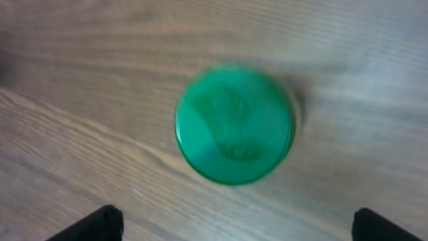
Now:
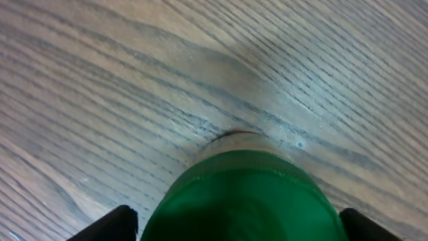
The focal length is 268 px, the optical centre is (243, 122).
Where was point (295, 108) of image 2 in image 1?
[276, 49]
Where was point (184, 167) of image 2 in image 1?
hidden
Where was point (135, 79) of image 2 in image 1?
[172, 70]
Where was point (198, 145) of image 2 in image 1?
hidden
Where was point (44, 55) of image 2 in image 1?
[121, 76]
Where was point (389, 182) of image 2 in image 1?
[368, 77]
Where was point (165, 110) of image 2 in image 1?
hidden
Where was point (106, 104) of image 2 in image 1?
[161, 92]
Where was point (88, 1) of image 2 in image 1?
[134, 35]
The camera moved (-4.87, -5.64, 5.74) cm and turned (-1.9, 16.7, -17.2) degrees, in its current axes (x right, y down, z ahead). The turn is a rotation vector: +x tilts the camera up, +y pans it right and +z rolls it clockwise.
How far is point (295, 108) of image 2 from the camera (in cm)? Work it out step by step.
In image 1: (276, 49)
Lens distortion: small
Corrected for the turn = (276, 49) rotated by (1.9, -16.7, 17.2) degrees = (220, 41)
Disparity in x = 220 - 295 = -75 px
Pixels from centre = 220 - 243 = -23 px
Depth = (focal length * move right - pixels from centre * move ahead) / disparity = (268 * (-4.87) - (-23) * 5.74) / (-75) = (-1305.16 - (-132.02)) / (-75) = -1173.14 / (-75) = 15.6 cm
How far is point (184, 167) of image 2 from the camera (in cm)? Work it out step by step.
In image 1: hidden, so can't triangulate
Depth by eye ≈ 16.1 cm
